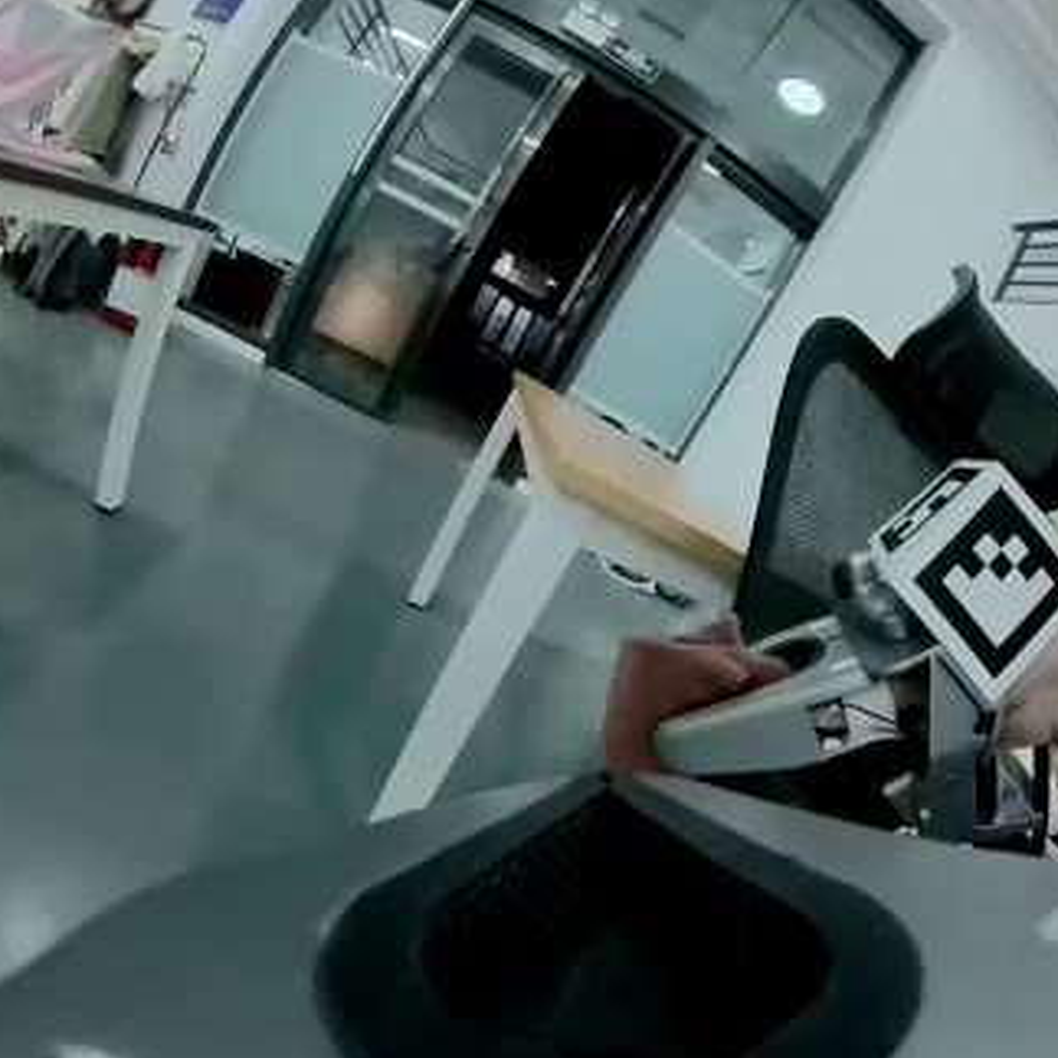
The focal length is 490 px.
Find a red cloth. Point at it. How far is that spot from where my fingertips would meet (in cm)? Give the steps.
Where the fingertips would meet: pixel (638, 769), depth ≈ 11.0 cm
Red cloth: pixel (660, 679), depth ≈ 22.0 cm
Forward = object depth − fingertip depth = 22.0 − 11.0 = 11.0 cm
Right of the fingertips ≈ 1.7 cm
Down from the fingertips ≈ 0.9 cm
Total distance = √(forward² + right² + down²) = √(11.0² + 1.7² + 0.9²) = 11.2 cm
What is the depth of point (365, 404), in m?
2.713
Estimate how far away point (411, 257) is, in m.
2.460
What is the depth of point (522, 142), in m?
2.315
